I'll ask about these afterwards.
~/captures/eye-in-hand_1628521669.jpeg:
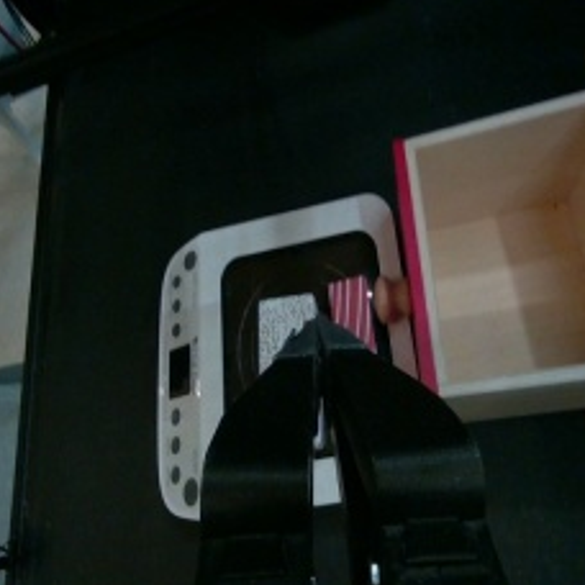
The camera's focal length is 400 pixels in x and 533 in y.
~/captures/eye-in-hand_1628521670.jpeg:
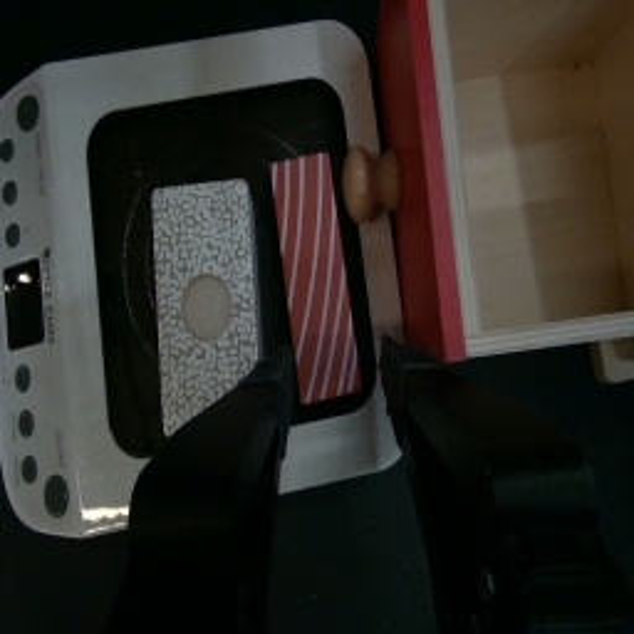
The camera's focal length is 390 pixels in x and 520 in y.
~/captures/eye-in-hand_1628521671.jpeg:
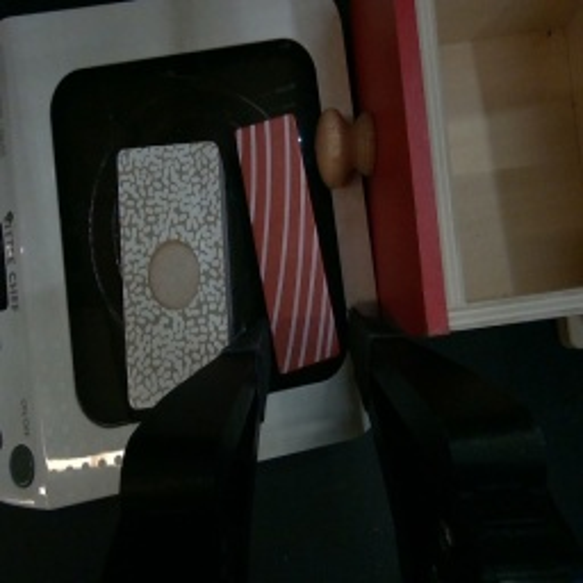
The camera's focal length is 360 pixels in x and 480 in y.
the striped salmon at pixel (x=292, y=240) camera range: 149 mm
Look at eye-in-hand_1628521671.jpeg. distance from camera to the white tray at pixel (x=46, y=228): 151 mm
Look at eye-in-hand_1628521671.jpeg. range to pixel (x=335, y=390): 152 mm
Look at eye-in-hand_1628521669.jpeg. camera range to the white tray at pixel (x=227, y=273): 311 mm
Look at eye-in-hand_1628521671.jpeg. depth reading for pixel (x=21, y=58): 156 mm
